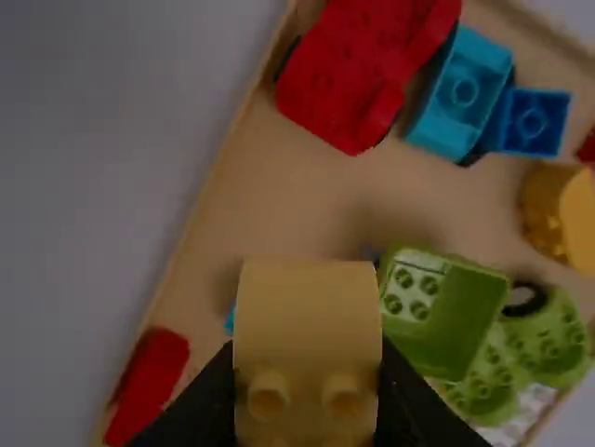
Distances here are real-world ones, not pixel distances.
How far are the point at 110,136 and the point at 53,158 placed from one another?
3.6 cm

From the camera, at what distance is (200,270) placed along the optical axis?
0.219 m

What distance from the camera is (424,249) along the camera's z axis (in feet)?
0.584

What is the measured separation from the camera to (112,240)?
0.711 feet

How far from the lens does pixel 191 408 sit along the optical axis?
61mm

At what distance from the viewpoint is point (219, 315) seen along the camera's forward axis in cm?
22.7

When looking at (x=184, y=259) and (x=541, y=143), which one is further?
(x=184, y=259)

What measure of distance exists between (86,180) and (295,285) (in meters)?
0.177

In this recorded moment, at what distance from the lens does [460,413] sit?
0.225m

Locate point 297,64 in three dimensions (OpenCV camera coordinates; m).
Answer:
(-0.004, -0.075, 0.167)

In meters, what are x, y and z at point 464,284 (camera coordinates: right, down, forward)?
(0.084, 0.030, 0.192)

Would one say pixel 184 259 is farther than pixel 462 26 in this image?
Yes

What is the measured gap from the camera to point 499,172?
0.210m

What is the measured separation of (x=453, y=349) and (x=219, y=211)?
0.150 meters

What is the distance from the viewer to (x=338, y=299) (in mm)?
85

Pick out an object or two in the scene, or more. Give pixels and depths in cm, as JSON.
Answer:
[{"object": "small yellow block", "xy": [308, 316], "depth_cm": 8.2}]

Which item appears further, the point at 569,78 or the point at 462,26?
the point at 569,78

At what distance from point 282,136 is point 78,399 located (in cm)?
22.2
